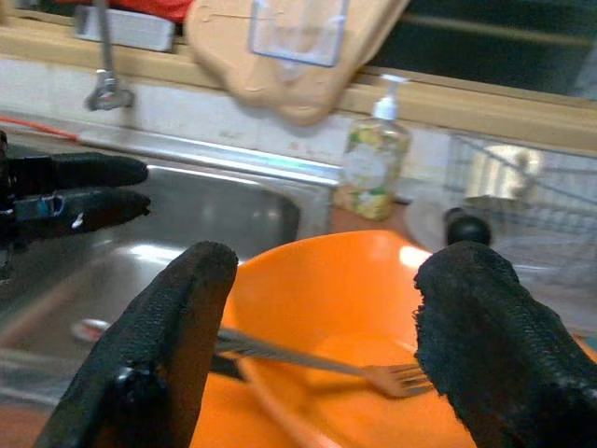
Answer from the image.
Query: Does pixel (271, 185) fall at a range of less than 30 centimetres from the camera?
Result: Nope.
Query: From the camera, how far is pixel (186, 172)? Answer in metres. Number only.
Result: 0.573
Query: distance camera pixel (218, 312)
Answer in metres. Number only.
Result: 0.091
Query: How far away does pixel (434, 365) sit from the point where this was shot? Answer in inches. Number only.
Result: 3.5
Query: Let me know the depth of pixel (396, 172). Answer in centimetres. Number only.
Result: 49.2
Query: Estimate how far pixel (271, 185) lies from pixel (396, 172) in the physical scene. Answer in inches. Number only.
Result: 7.2
